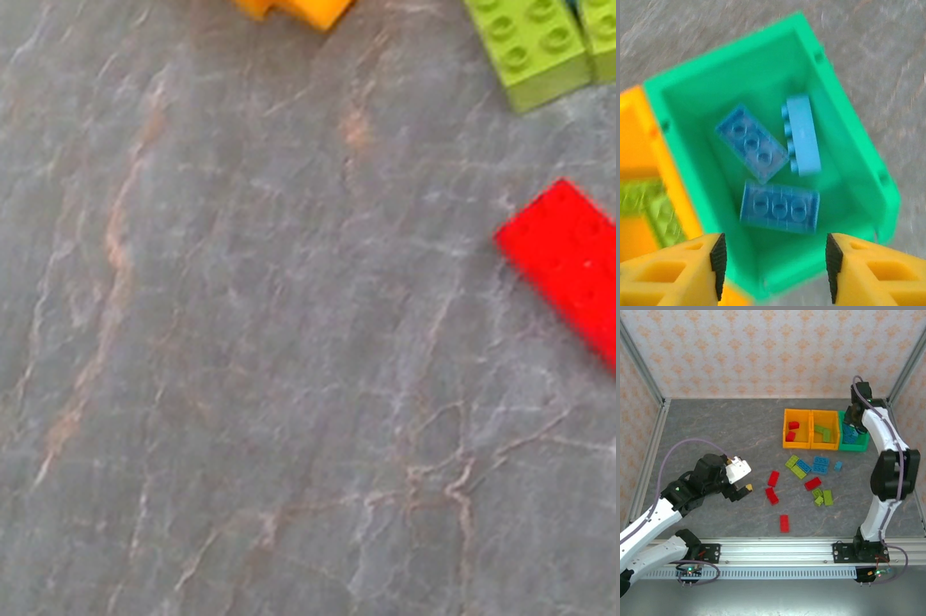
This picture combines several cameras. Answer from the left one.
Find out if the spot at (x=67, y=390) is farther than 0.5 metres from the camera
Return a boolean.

False

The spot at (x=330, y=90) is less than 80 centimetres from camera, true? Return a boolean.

True

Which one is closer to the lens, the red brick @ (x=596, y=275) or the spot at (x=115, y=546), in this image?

That would be the red brick @ (x=596, y=275).

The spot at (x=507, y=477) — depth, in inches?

Its depth is about 11.2 inches.

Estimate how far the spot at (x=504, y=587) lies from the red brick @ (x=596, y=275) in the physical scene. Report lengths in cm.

10.1 centimetres or so.

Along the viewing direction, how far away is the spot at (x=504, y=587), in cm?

It's roughly 27.1 centimetres from the lens.

